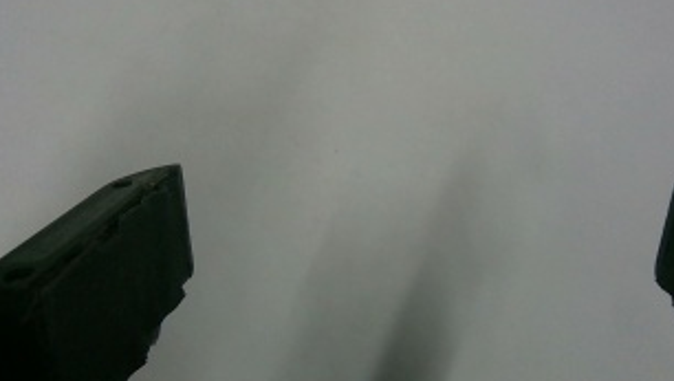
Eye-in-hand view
the point at 631,256 z distance from camera = 16.1 cm.
the point at 327,179 z-depth = 16.2 cm.
the point at 287,31 camera depth = 17.7 cm.
the point at 368,349 z distance from camera = 14.7 cm.
the point at 302,375 or the point at 558,80 in front = The point at 302,375.
direct distance the point at 368,349–the point at 631,256 = 9.8 cm.
measured distance the point at 302,375 to the point at 465,379 = 5.0 cm.
camera-to-point at 465,379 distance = 14.7 cm.
